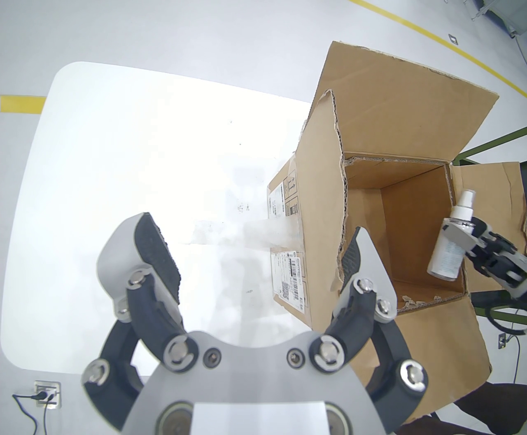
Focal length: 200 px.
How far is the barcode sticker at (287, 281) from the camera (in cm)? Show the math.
Actual size ≈ 8.3 cm
Opposite edges: (285, 251), (290, 305)
Apparent size = √((290 − 285)² + (305 − 251)²) = 54 px
Depth = focal length × actual size ÷ apparent size = 200 × 8.3 ÷ 54 = 30.7 cm
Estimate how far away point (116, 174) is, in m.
0.357
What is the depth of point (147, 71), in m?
0.398
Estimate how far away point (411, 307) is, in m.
0.275
